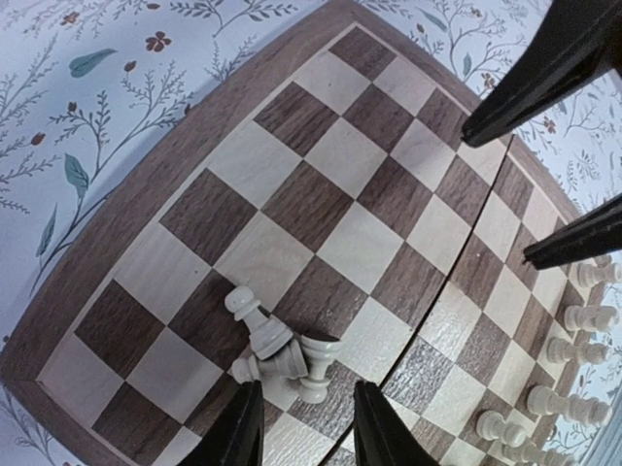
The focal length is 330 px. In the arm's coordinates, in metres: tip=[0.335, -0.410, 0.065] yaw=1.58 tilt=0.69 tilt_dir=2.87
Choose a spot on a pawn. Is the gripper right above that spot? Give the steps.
Pawn: at (270, 334)
Spot straight below the gripper: (295, 378)
Error right in the picture ≈ -0.010 m
Error up in the picture ≈ 0.017 m
Picture right, in the arm's axes = (cos(yaw), sin(yaw)) = (cos(1.58), sin(1.58)) = (-0.009, 1.000)
Picture up, in the arm's axes = (-sin(yaw), cos(yaw)) = (-1.000, -0.009)
Move = error right × picture right + error up × picture up = -0.010 × (-0.009, 1.000) + 0.017 × (-1.000, -0.009) = (-0.017, -0.010) m
New position = tip + move = (0.335, -0.410) + (-0.017, -0.010) = (0.318, -0.420) m
Distance to move = √((-0.017)² + (-0.010)²) = 0.01972 m
Lined up (within 0.02 m)? 0.01972 < 0.02, so yes
